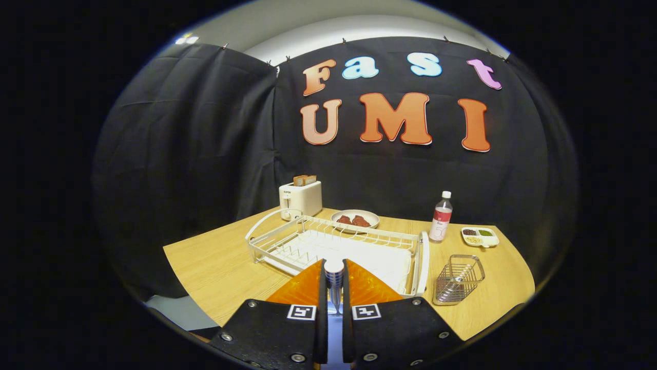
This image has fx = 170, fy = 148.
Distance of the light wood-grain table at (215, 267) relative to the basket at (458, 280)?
Approx. 20.8in.

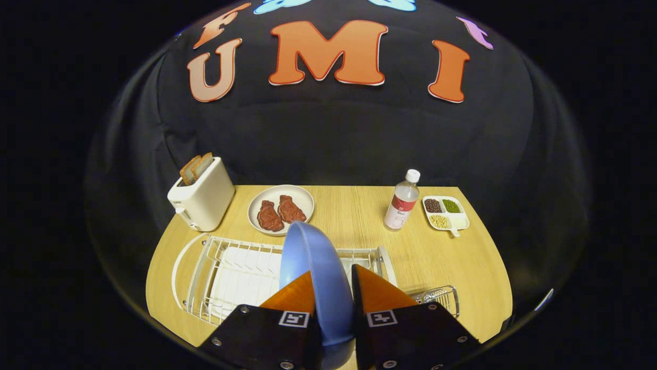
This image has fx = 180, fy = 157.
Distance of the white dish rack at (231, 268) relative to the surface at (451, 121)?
Approx. 32.3in.

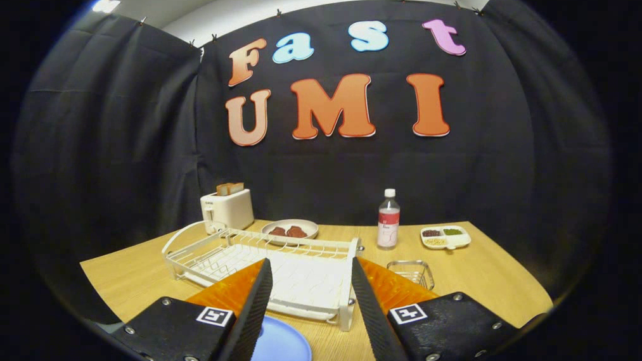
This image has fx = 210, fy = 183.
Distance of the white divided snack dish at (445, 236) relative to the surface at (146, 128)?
Approx. 52.6in.

